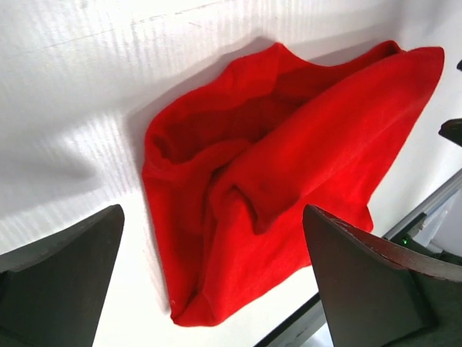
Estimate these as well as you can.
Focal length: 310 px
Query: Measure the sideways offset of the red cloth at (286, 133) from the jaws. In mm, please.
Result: right by 43
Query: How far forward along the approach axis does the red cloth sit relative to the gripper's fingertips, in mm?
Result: 40
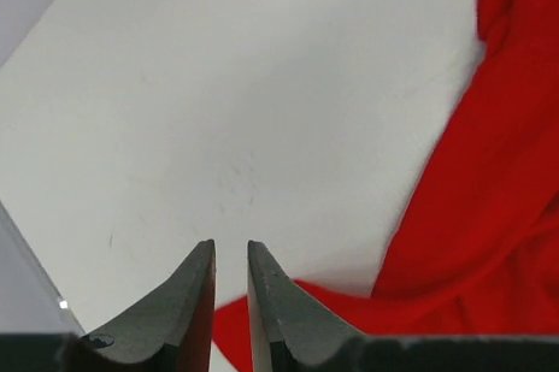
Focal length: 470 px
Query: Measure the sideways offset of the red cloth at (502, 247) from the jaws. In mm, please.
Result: right by 183
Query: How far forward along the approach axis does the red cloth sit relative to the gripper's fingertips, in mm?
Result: 93
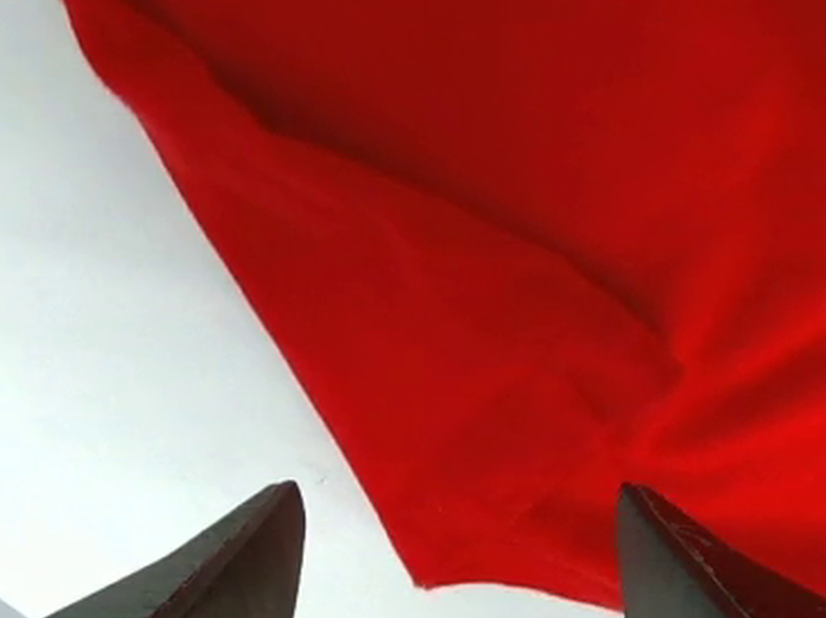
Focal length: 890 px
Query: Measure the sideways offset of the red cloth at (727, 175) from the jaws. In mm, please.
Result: right by 40
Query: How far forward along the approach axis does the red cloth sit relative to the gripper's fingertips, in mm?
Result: 26
